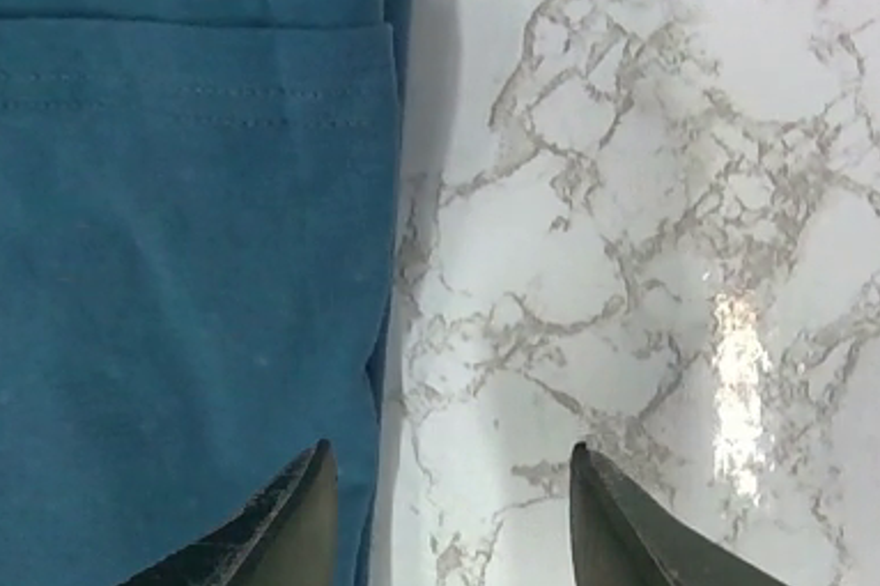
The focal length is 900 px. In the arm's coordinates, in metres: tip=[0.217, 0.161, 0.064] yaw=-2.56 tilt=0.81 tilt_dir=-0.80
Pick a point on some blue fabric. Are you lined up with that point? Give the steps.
Blue fabric: at (65, 44)
Going straight down, the gripper lands at: (500, 419)
Offset right in the image ≈ -0.094 m
Offset up in the image ≈ 0.083 m
Image right, in the arm's axes = (cos(yaw), sin(yaw)) = (cos(-2.56), sin(-2.56)) = (-0.836, -0.549)
Image up, in the arm's axes = (-sin(yaw), cos(yaw)) = (0.549, -0.836)
Move = offset right * image right + offset up * image up = -0.094 * (-0.836, -0.549) + 0.083 * (0.549, -0.836) = (0.124, -0.018) m
Goal = tip + move = (0.217, 0.161) + (0.124, -0.018) = (0.341, 0.143) m
Distance to move = sqrt(0.124^2 + (-0.018)^2) = 0.125 m
Lined up (within 0.02 m)? 0.125 >= 0.02, so no
